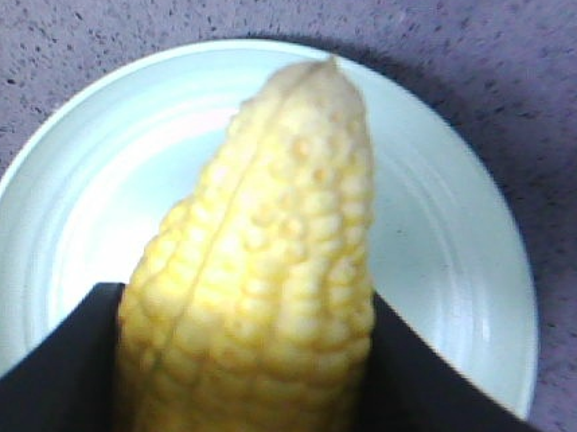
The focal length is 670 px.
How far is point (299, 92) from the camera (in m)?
0.100
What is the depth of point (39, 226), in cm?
25.4
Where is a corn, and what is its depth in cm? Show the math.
Position in the image: (245, 311)
Edges: (132, 275), (369, 301)
Size in the image = √((369 − 132)² + (301 − 275)²) = 238 px
Actual size ≈ 3.8 cm
Depth = focal length × actual size ÷ size in the image = 670 × 3.8 ÷ 238 = 10.7 cm
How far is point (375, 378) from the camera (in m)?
0.095
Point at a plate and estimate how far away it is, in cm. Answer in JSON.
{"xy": [84, 194], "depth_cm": 25.7}
